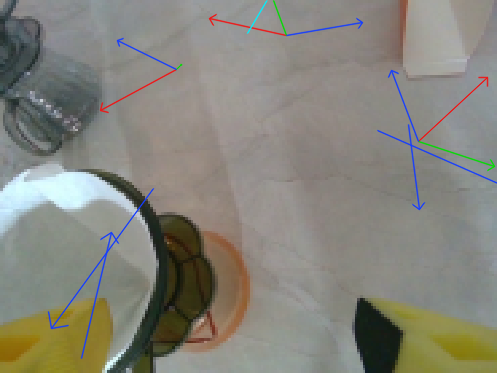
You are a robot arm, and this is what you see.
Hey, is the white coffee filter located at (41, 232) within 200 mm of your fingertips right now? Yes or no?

yes

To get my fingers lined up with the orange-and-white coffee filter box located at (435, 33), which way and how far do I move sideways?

173 mm to the right

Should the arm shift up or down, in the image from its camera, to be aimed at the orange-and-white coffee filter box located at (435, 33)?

up

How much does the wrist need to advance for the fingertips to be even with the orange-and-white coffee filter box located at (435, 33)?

237 mm

